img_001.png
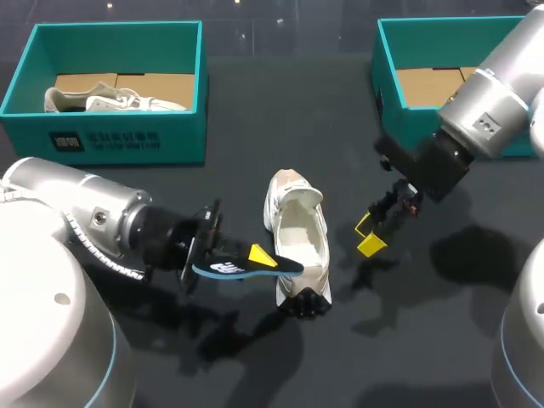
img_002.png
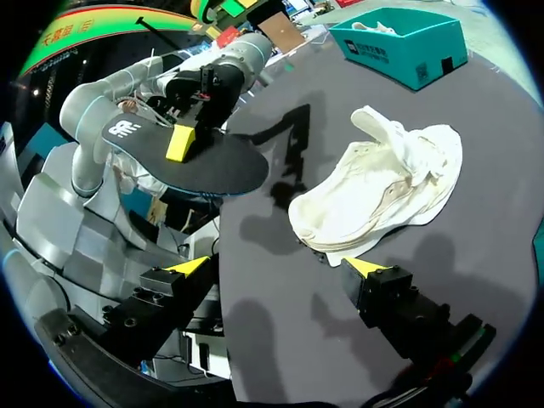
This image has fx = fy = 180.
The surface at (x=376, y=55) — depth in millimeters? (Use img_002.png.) 304 mm
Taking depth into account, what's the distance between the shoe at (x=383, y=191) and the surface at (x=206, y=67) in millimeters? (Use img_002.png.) 237 mm
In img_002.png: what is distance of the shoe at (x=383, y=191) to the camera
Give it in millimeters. 147 mm
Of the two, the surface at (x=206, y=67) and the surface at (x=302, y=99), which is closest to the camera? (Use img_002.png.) the surface at (x=206, y=67)
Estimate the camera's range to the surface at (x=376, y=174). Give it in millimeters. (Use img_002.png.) 228 mm
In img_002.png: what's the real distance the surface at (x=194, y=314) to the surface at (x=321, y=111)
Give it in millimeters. 850 mm
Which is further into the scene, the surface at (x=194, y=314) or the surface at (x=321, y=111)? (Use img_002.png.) the surface at (x=194, y=314)
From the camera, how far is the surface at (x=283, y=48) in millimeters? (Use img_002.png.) 3432 mm
